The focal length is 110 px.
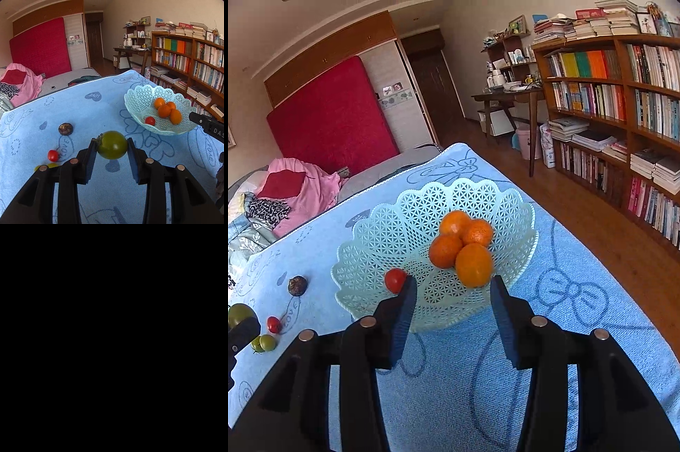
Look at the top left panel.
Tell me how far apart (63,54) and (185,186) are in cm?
318.6

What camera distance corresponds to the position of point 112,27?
306.8cm

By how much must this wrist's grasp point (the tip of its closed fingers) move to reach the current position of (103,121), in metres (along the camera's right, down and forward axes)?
(-0.023, -0.010, 0.171)

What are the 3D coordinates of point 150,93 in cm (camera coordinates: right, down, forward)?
(13.2, -6.4, 34.5)

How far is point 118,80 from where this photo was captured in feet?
1.654

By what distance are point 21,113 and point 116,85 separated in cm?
46.0

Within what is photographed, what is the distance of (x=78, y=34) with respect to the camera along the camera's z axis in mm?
2531

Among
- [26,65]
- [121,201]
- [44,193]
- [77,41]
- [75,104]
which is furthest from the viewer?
[77,41]

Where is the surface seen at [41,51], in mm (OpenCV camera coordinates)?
(-1925, -1649, 2079)

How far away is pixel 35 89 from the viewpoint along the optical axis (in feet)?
4.450

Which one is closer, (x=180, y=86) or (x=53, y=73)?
(x=180, y=86)

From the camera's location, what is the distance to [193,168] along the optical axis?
15.7 centimetres

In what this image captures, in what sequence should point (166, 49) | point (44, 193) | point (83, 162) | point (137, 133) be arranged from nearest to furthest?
1. point (44, 193)
2. point (83, 162)
3. point (137, 133)
4. point (166, 49)

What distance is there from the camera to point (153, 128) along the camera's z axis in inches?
7.38

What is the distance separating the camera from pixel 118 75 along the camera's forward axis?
1.890 feet

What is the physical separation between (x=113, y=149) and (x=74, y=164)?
43mm

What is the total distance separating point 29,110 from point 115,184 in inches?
17.17

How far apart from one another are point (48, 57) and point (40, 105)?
276.3cm

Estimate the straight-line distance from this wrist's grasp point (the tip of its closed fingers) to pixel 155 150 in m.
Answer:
0.141

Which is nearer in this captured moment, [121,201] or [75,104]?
[121,201]

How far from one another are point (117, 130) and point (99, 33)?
5.806 m

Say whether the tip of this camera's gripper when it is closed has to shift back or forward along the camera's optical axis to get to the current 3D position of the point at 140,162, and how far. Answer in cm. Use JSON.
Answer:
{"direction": "back", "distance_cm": 5.9}

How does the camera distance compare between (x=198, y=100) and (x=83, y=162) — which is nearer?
(x=83, y=162)

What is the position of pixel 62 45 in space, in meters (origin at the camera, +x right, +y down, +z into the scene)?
(-1.342, -1.819, 2.251)

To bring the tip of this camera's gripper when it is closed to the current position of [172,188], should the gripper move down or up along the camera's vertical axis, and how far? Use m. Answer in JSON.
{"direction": "down", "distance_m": 0.016}

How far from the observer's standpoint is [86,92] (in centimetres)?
44.0

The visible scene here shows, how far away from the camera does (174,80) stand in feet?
4.521
